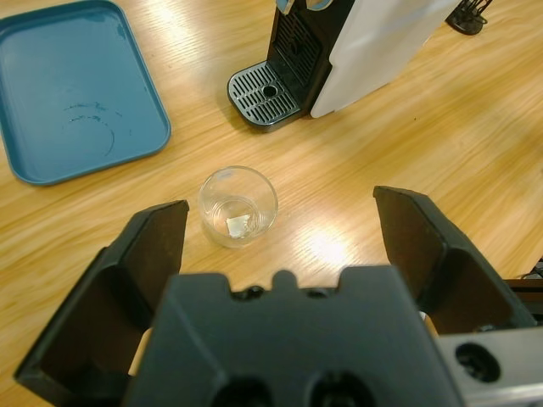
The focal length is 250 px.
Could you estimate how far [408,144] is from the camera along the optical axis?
0.395 metres

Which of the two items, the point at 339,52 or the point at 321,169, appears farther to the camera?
the point at 321,169

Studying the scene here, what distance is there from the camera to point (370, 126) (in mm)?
386

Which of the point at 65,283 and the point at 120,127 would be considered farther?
the point at 120,127

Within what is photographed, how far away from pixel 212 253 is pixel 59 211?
0.167 m

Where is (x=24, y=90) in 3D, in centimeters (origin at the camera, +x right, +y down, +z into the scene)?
(-29.9, -15.3, 28.5)

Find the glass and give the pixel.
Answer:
(238, 206)

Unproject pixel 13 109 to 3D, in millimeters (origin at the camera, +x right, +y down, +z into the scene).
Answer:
(-305, -127, 278)

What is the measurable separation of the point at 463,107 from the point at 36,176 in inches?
24.96

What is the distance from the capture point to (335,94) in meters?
0.326

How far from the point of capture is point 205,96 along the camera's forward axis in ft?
1.106

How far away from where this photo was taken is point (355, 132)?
0.377m

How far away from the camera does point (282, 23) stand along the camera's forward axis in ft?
0.906

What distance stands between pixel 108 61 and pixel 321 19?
0.884 ft

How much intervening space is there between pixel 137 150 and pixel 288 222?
0.201 meters

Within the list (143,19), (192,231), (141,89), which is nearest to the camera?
(192,231)

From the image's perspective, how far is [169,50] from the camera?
34.1cm

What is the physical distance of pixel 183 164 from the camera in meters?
0.310
